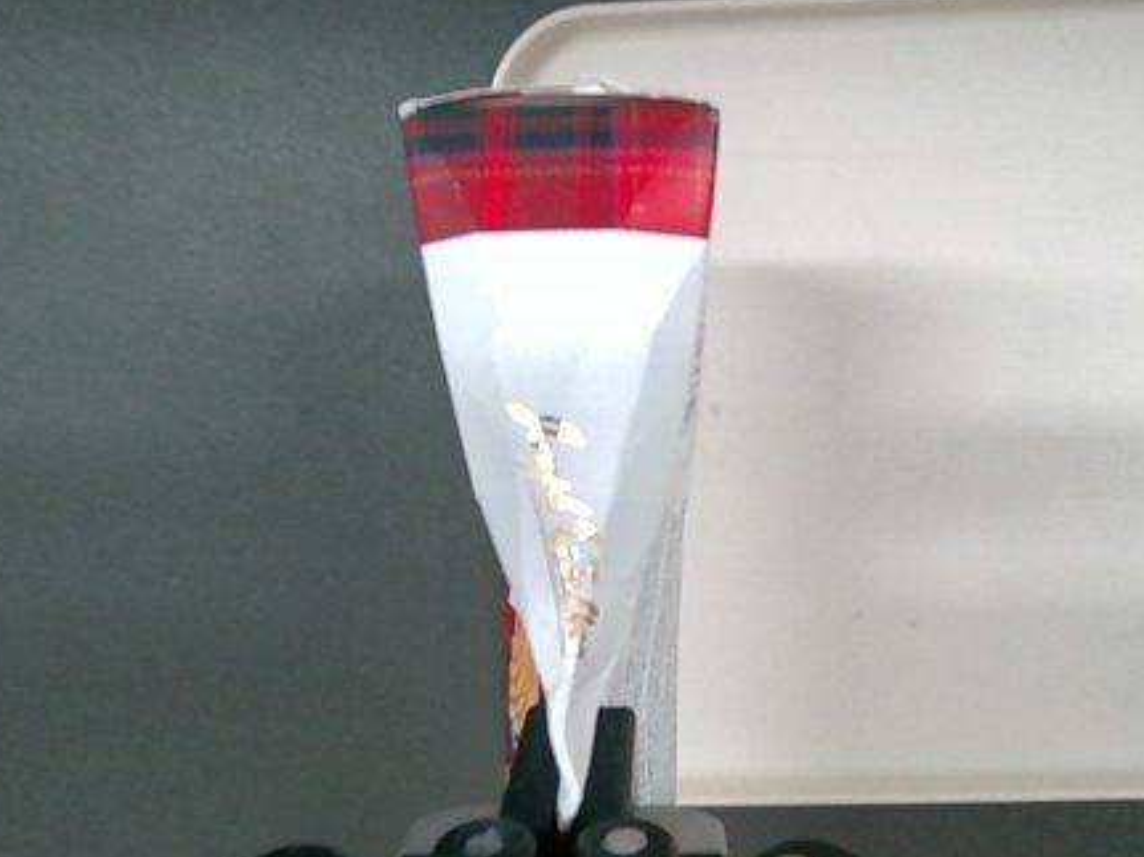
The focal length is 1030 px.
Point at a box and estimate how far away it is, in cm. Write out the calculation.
Pixel: (577, 396)
Edge pixels: (556, 85), (612, 701)
Apparent size = sqrt((612 - 556)^2 + (701 - 85)^2) = 619 px
True size: about 8.8 cm
Depth = focal length * true size / apparent size = 1030 * 8.8 / 619 = 14.6 cm
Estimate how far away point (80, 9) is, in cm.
33.4
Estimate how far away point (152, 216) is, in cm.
34.3
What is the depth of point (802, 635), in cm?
34.9
